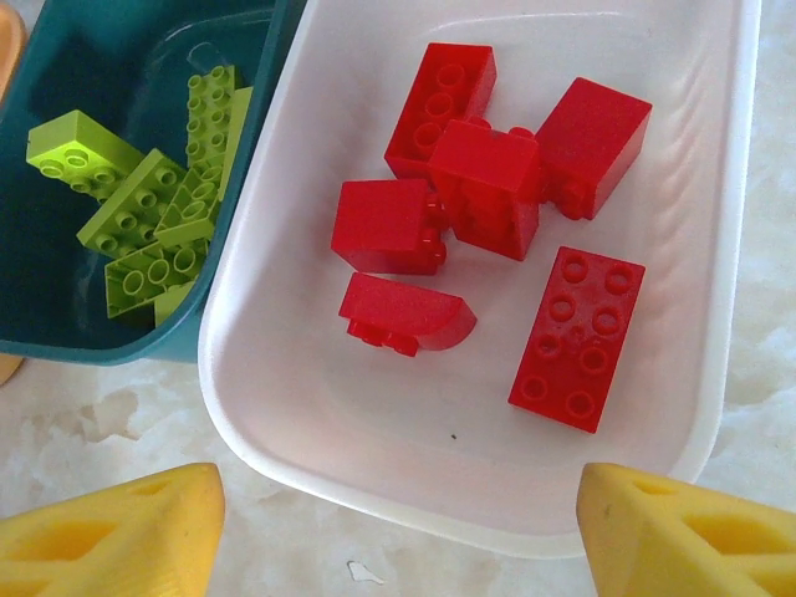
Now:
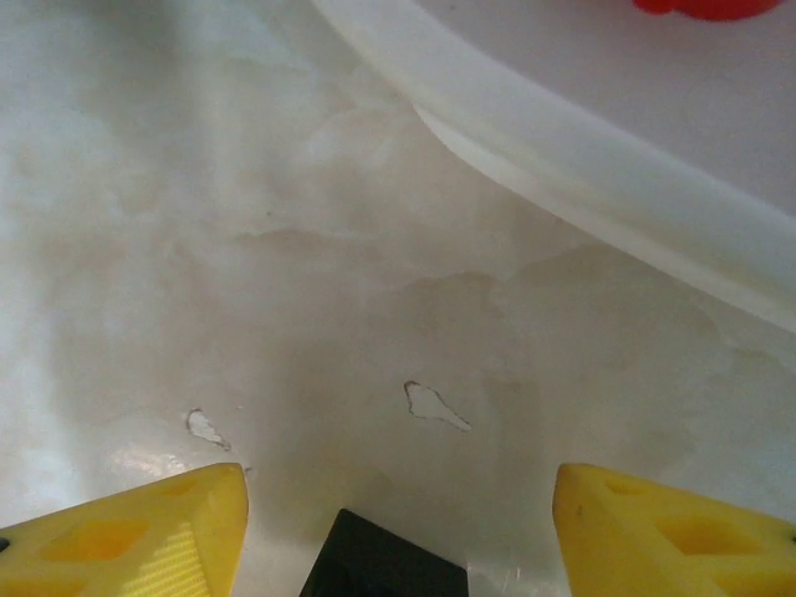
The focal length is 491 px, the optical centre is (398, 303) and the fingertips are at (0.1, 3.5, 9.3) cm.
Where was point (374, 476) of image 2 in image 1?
out of view
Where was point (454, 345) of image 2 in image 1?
[366, 535]
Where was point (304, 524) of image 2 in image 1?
out of view
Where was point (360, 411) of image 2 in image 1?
[328, 583]
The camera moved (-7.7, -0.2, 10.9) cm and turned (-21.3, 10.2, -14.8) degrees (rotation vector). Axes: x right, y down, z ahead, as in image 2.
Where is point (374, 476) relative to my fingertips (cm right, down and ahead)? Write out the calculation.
Same point in image 1: out of view, so can't triangulate
Depth by eye ≈ 10.9 cm
Right of the camera = (x − centre x) × depth ÷ focal length = (374 − 398) × 10.9 ÷ 491 = -0.5 cm
Down from the camera = (y − centre y) × depth ÷ focal length = (476 − 303) × 10.9 ÷ 491 = 3.8 cm
From the fingertips = (right, down, depth) − fingertips = (-0.5, 3.8, 10.9) − (0.1, 3.5, 9.3) = (-0.6, 0.3, 1.6) cm
Between the fingers? maybe
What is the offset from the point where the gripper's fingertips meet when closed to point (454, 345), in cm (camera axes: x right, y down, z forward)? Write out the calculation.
Same point in image 1: (366, 535)
Lens distortion: small
Without the rotation = (366, 535) rotated by (21.3, -10.2, 14.8) degrees = (250, 317)
Disparity in x = 250 − 454 = -204 px
Pixels from centre = 250 − 398 = -148 px
Depth = (focal length × move right − pixels from centre × move ahead) ÷ disparity = (491 × (-7.7) − (-148) × 10.9) ÷ (-204) = (-3780.7 − (-1613.2)) ÷ (-204) = -2167.5 ÷ (-204) = 10.6 cm
Right of the camera = (x − centre x) × depth ÷ focal length = (454 − 398) × 10.6 ÷ 491 = 1.2 cm
Down from the camera = (y − centre y) × depth ÷ focal length = (345 − 303) × 10.6 ÷ 491 = 0.9 cm
From the fingertips = (right, down, depth) − fingertips = (1.2, 0.9, 10.6) − (0.1, 3.5, 9.3) = (1.1, -2.6, 1.3) cm
Between the fingers? no
